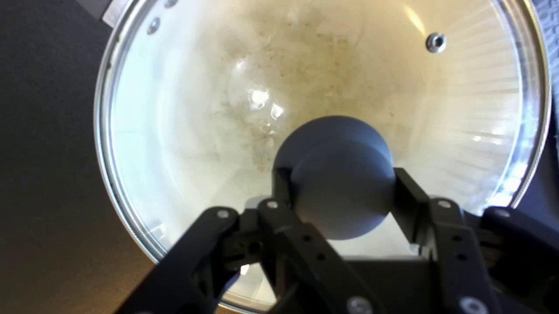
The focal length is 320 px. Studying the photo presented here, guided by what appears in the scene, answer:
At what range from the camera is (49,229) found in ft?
0.960

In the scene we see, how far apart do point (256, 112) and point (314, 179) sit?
0.403ft

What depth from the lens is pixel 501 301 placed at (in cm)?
7.9

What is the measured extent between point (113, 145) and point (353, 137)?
151 millimetres

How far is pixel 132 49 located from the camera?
0.641ft

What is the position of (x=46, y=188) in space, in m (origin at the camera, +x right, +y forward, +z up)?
(-0.203, 0.277, -0.027)

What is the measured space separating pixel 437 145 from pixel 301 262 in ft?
0.650

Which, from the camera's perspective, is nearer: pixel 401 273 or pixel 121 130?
pixel 401 273

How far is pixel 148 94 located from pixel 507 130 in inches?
9.49

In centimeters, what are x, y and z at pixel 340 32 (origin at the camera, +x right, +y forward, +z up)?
(4.5, 24.0, 9.4)

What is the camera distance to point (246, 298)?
0.799 ft

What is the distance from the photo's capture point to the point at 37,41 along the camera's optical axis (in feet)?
0.765

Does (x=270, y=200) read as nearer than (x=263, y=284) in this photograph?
Yes

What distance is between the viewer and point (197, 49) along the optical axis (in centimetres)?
22.9

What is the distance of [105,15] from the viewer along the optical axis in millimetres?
228

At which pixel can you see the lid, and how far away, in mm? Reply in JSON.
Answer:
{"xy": [197, 109], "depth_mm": 247}

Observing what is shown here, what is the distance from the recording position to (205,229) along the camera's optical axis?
107 millimetres

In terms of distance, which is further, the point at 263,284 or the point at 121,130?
the point at 263,284
